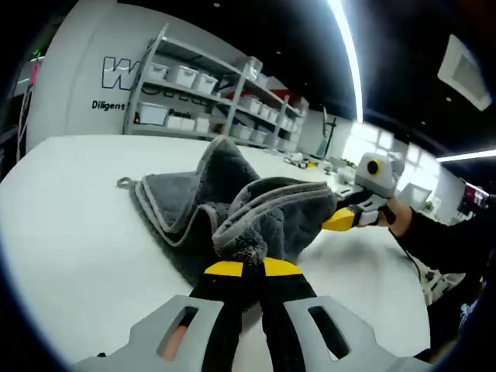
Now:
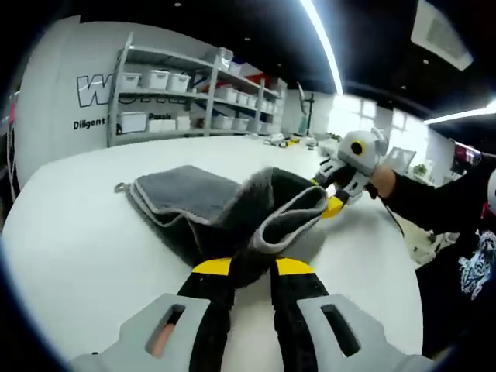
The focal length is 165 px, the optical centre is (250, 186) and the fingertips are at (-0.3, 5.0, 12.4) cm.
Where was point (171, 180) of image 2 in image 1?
[183, 185]
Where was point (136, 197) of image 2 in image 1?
[141, 197]
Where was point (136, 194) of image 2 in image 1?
[142, 194]
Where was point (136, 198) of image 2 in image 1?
[141, 198]
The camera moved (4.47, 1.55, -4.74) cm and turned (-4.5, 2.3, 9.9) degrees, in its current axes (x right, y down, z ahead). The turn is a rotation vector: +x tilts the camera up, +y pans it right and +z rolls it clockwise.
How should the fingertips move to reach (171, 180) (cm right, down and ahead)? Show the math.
Match in image 1: (183, 185)
Lens distortion: too large to triangulate
Depth: about 29.0 cm
Right of the camera: about -15.2 cm
Down from the camera: about -1.0 cm
From the fingertips = (right, down, depth) - fingertips = (-15.2, -1.0, 29.0) - (-0.3, 5.0, 12.4) = (-14.9, -6.0, 16.6) cm
Between the fingers? no
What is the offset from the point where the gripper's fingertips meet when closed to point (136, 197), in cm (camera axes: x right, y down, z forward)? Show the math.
Match in image 1: (141, 197)
Lens distortion: too large to triangulate
Depth: about 22.7 cm
Right of the camera: about -19.3 cm
Down from the camera: about 1.9 cm
From the fingertips = (right, down, depth) - fingertips = (-19.3, 1.9, 22.7) - (-0.3, 5.0, 12.4) = (-19.0, -3.1, 10.3) cm
Between the fingers? no
